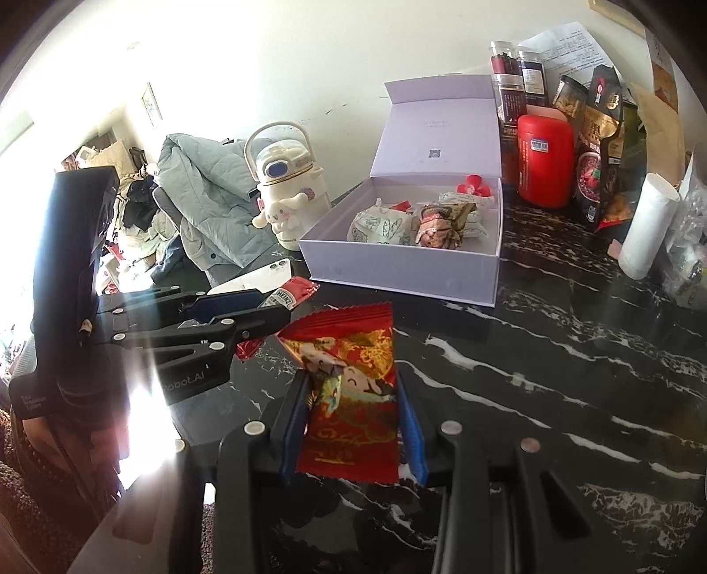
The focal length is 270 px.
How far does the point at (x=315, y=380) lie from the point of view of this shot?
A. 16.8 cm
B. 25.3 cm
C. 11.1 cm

C

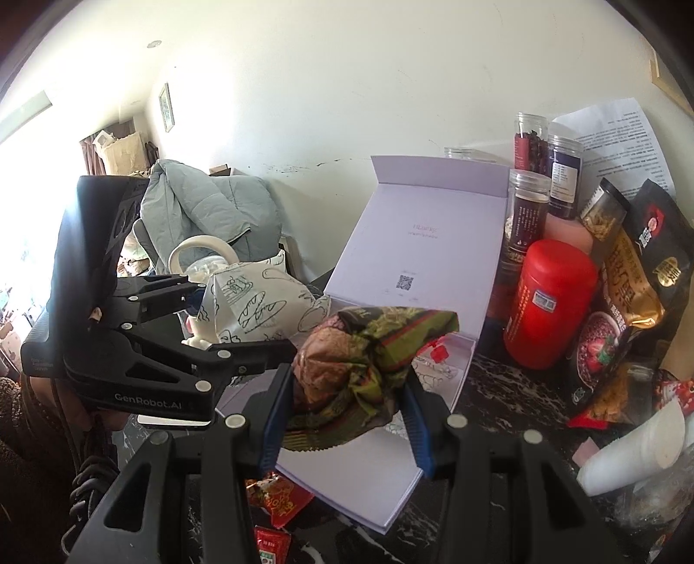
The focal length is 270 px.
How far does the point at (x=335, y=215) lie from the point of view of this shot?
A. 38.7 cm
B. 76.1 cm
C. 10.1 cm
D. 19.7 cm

B

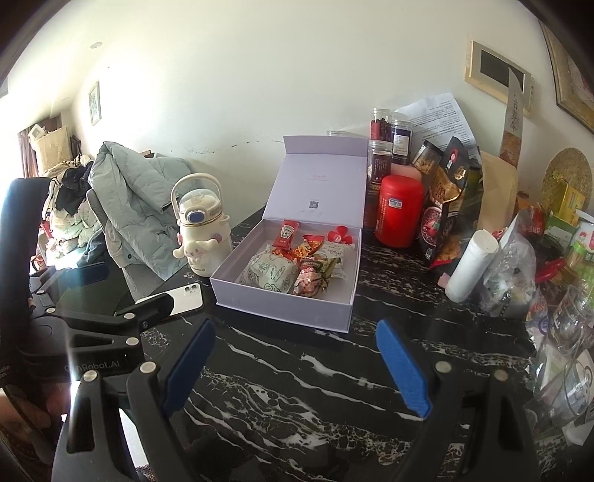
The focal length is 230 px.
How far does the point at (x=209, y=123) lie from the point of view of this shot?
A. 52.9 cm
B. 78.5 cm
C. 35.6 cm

B

